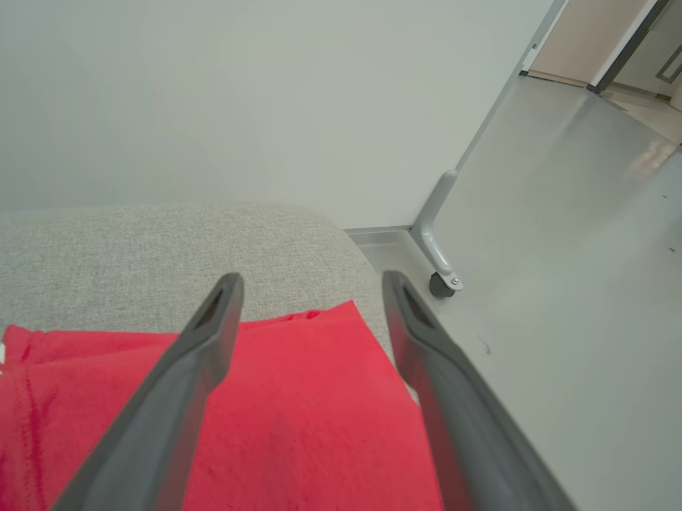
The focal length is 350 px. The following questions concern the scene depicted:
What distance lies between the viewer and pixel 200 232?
11.47 inches

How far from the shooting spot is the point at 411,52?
582 mm

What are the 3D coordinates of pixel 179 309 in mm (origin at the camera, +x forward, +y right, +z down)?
(225, -108, 36)

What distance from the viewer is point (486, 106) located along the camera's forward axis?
0.735 meters

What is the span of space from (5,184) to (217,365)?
0.599 meters

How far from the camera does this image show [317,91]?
0.561 m

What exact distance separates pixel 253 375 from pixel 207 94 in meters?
0.454

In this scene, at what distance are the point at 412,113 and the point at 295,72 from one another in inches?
9.92

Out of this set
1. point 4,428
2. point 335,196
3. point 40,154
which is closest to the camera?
point 4,428

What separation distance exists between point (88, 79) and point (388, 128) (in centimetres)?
49.4

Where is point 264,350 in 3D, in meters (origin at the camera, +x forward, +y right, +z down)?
(0.197, -0.044, 0.054)

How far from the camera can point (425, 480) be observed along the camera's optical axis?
185mm

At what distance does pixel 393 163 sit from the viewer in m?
0.752

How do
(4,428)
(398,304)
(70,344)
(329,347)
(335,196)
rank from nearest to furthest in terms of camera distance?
(398,304), (4,428), (70,344), (329,347), (335,196)

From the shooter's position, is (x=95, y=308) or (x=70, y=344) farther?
(x=95, y=308)

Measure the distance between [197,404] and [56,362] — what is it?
0.400 feet

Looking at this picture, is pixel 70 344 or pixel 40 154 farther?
pixel 40 154

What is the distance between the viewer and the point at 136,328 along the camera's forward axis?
20.4 cm

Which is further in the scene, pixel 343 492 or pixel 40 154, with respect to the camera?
pixel 40 154

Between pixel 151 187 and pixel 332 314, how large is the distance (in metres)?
0.459

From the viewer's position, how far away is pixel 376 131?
67.1 centimetres

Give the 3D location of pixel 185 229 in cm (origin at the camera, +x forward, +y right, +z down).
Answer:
(28.7, -13.3, -2.2)

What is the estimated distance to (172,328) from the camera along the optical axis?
0.213 meters
